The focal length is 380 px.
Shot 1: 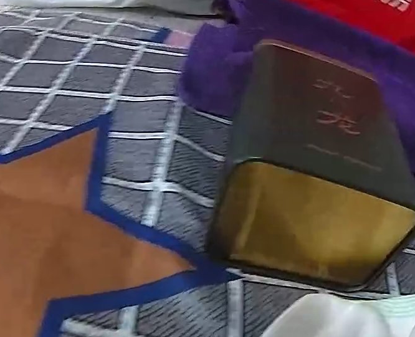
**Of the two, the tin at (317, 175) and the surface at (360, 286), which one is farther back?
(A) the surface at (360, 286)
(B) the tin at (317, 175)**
(A) the surface at (360, 286)

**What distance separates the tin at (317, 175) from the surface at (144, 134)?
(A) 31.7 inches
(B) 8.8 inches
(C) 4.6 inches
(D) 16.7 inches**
(C) 4.6 inches

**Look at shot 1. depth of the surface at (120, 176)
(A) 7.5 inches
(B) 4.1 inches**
(A) 7.5 inches

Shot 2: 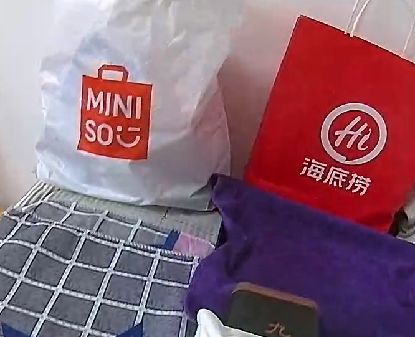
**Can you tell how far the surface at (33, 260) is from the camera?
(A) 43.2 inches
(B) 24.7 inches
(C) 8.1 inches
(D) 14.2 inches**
(D) 14.2 inches

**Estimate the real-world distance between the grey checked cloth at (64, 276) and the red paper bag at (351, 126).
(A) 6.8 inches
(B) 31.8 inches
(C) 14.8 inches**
(C) 14.8 inches

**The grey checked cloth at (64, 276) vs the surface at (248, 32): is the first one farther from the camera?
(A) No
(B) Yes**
(A) No

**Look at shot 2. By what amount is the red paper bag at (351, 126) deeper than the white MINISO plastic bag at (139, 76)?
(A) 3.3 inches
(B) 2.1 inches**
(A) 3.3 inches

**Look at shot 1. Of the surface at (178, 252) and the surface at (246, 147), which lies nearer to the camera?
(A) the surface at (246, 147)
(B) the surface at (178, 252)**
(A) the surface at (246, 147)

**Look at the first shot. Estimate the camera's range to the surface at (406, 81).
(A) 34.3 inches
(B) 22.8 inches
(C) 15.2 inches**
(C) 15.2 inches

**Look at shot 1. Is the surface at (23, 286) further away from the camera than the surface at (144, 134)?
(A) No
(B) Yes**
(A) No

